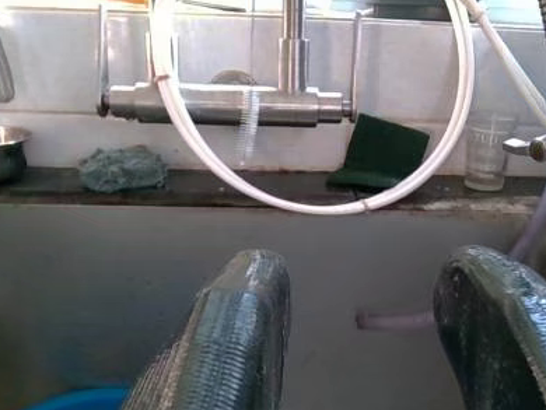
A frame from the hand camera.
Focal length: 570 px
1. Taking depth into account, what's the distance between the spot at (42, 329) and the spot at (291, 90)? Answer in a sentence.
The segment joining the spot at (42, 329) and the spot at (291, 90) has a length of 277 mm.
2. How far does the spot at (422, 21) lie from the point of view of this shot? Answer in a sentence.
Relative to the camera, the spot at (422, 21) sits at a depth of 449 mm.
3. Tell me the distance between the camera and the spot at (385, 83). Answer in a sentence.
The spot at (385, 83) is at a depth of 453 mm.
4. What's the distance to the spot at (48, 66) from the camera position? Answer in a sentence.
The spot at (48, 66) appears at a camera distance of 458 mm.
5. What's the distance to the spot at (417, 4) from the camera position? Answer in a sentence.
From where the picture was taken, the spot at (417, 4) is about 461 mm away.
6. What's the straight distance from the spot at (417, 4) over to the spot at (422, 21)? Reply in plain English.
Straight-line distance, the spot at (417, 4) to the spot at (422, 21): 21 mm.
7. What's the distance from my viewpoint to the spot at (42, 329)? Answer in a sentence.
The spot at (42, 329) has a depth from the camera of 461 mm.
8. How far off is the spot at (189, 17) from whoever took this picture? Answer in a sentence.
Seen from the camera, the spot at (189, 17) lies at a depth of 446 mm.
